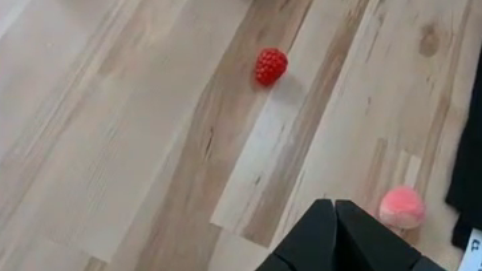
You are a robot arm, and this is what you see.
The true width of the pink ball seen at (x=402, y=207) is 0.03 m.
Seen from the camera, the strawberry toy seen at (x=270, y=68) lies at a depth of 0.31 m.
The pink ball seen at (x=402, y=207) lies at roughly 0.30 m from the camera.
